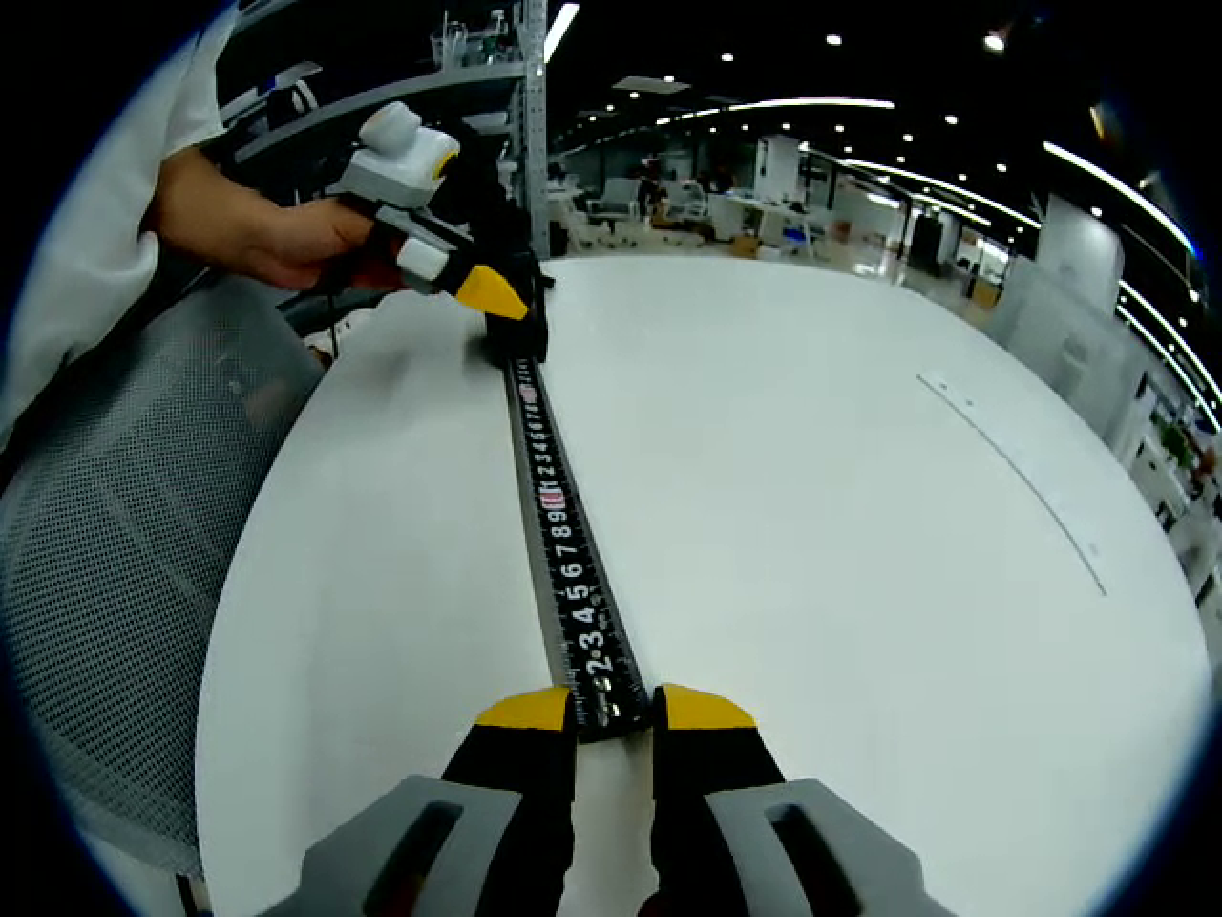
the tape measure physical width: 26 mm
the tape measure range from camera: 129 mm
